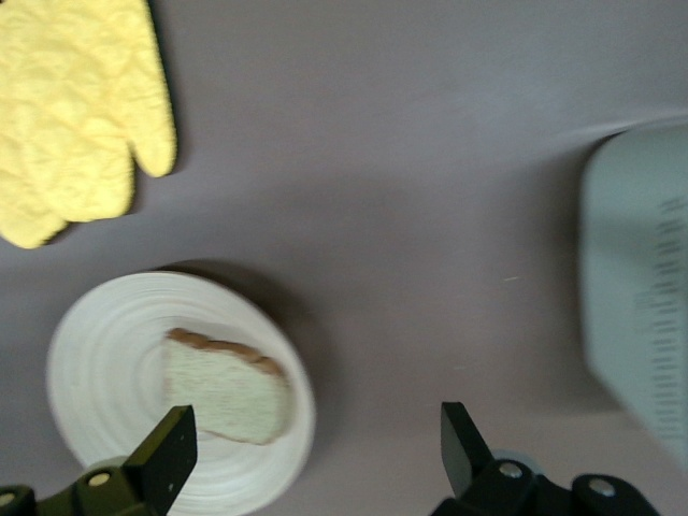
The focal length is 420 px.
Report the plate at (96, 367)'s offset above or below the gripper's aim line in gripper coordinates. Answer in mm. down: 97 mm
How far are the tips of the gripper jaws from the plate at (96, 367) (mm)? roughly 414 mm
